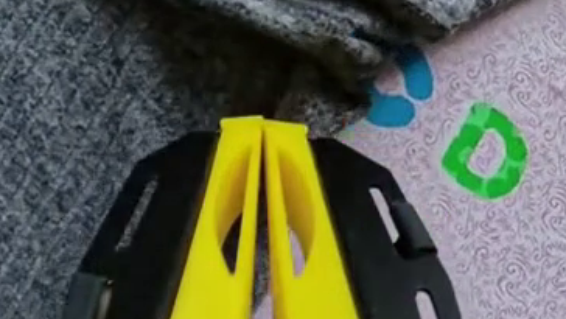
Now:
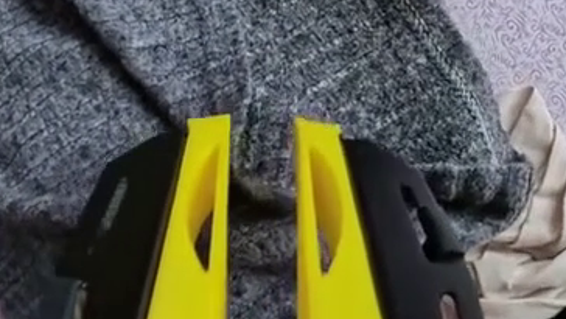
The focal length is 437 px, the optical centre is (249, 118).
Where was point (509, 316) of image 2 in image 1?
out of view
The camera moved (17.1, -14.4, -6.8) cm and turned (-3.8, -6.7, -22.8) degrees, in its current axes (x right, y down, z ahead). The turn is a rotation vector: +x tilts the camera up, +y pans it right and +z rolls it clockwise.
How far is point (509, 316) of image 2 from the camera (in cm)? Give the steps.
Same point in image 1: out of view, so can't triangulate
Estimated depth ≈ 24.4 cm
